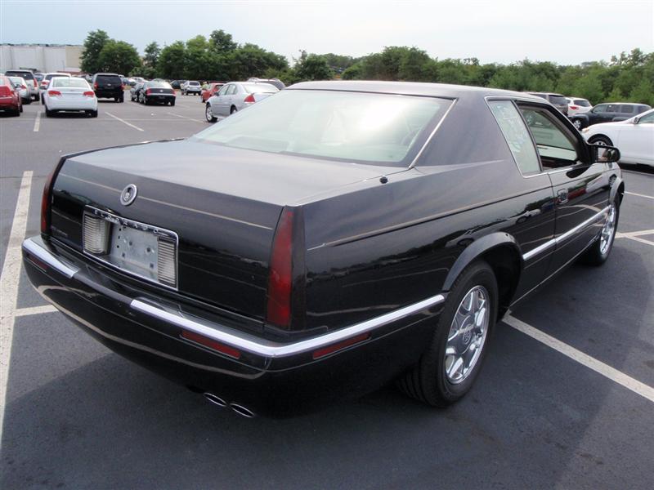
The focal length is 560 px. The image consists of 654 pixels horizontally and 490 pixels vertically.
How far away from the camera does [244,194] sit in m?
2.13

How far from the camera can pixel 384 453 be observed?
2506mm

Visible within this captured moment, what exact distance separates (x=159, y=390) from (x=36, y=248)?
95 centimetres

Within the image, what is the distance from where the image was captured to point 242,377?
2008 mm

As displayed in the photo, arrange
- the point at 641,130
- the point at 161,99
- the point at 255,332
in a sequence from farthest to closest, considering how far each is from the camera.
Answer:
the point at 161,99
the point at 641,130
the point at 255,332

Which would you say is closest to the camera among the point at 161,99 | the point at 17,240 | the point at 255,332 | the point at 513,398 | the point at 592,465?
the point at 255,332

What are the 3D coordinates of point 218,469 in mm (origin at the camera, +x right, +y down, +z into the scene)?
(-458, 949, 2363)

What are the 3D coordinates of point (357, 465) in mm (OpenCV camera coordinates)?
(133, 956, 2424)

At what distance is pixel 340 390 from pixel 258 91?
17300 mm

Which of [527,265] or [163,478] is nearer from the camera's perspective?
[163,478]

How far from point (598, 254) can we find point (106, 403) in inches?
174

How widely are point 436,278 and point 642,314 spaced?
8.75 ft

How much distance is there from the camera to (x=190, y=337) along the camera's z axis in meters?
2.09

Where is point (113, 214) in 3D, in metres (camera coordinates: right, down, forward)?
(-0.93, -0.13, 2.43)

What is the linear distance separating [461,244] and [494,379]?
3.43 ft

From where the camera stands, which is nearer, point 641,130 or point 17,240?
point 17,240

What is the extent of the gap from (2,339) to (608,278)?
15.8ft

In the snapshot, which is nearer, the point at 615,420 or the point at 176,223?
the point at 176,223

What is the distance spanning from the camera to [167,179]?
2.35m

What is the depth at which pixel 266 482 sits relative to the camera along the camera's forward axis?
7.54 feet

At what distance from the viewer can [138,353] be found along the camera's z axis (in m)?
2.30

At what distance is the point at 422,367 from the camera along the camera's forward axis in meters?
2.60

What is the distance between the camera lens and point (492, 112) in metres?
3.20
